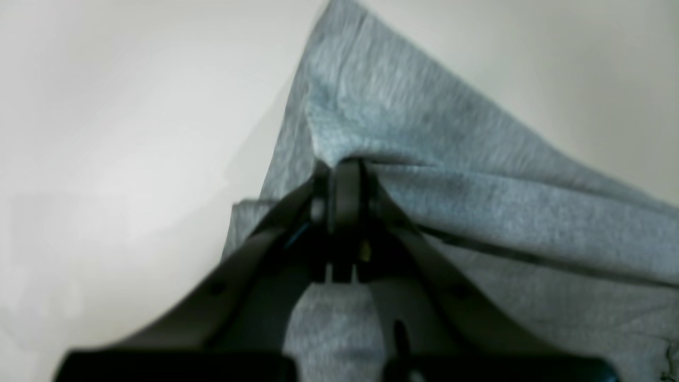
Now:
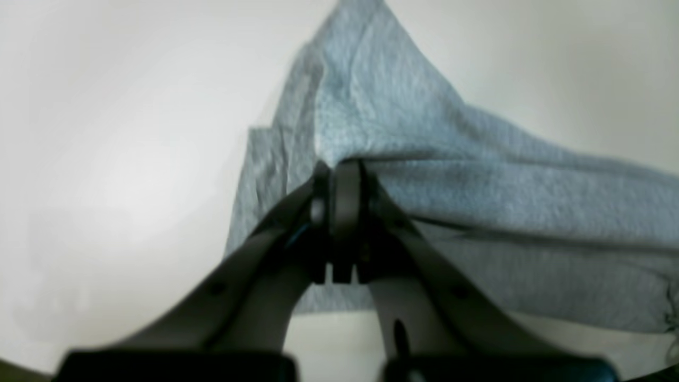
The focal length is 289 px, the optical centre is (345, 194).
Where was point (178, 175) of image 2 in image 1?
[122, 271]
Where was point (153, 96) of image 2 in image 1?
[92, 183]
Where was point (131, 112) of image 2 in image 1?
[65, 202]
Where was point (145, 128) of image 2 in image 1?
[82, 219]
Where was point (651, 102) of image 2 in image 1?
[644, 162]
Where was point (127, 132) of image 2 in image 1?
[60, 225]
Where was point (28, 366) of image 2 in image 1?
out of view
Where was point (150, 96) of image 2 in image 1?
[88, 183]
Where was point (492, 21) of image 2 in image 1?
[480, 85]
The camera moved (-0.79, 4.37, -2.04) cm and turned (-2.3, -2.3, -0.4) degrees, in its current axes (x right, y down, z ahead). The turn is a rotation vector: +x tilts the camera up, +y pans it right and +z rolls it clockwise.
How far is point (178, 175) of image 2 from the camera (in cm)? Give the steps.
In image 1: (122, 271)
Lens distortion: small
With the camera's turn undone = (122, 271) rotated by (2.3, 2.3, 0.4) degrees = (141, 255)
Shift in y = 255 - 175 = 80 px
Pixels from centre = 255 - 194 = 61 px
Depth = (focal length × move down - pixels from centre × move ahead) / shift = (289 × 4.37 - 61 × (-2.04)) / 80 = (1262.93 - (-124.44)) / 80 = 1387.37 / 80 = 17.3 cm
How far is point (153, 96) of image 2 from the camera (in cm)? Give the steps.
In image 1: (92, 183)
Lens distortion: small
With the camera's turn undone = (92, 183) rotated by (2.3, 2.3, 0.4) degrees = (111, 170)
Shift in y = 170 - 96 = 74 px
Pixels from centre = 170 - 194 = -24 px
Depth = (focal length × move down - pixels from centre × move ahead) / shift = (289 × 4.37 - (-24) × (-2.04)) / 74 = (1262.93 - 48.96) / 74 = 1213.97 / 74 = 16.4 cm
